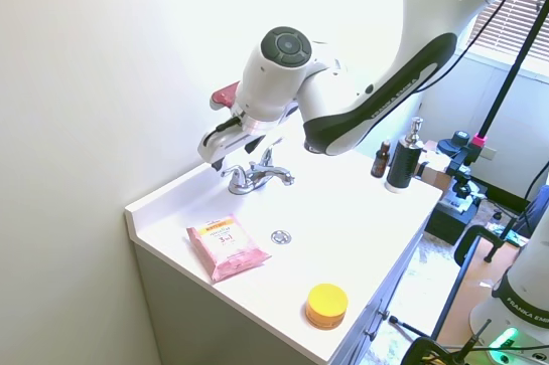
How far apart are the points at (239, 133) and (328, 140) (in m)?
0.172
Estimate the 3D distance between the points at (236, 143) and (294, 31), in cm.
22.5
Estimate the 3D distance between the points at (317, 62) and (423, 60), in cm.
15.4
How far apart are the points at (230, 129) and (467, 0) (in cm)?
39.4
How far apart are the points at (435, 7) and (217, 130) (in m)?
0.363
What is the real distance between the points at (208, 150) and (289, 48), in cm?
23.1
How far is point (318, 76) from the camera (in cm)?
61.6
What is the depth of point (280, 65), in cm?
55.1
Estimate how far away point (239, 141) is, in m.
0.721
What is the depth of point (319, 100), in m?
0.611
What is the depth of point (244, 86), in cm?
62.8
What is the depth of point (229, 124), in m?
0.664
